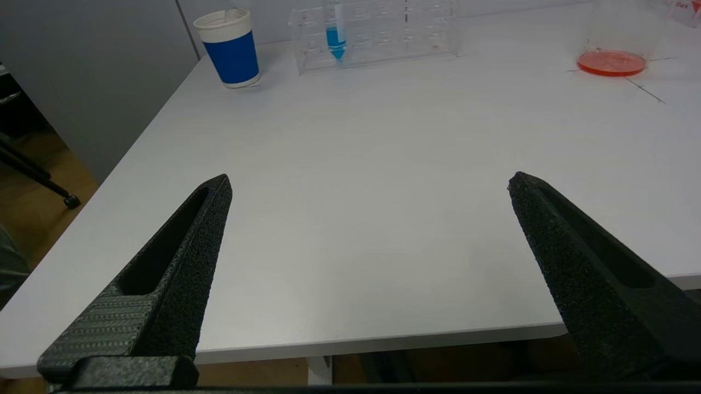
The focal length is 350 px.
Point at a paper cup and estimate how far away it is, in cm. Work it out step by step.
Location: (229, 46)
Edge pixels: (207, 53), (255, 45)
Size in the image = sqrt((255 - 207)^2 + (53 - 45)^2) = 49 px
Actual size ≈ 6.6 cm
Distance from the camera = focal length * actual size / size in the image = 350 * 6.6 / 49 = 47.1 cm
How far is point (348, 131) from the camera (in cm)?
39.2
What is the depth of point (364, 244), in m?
0.273
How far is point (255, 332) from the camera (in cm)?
23.3
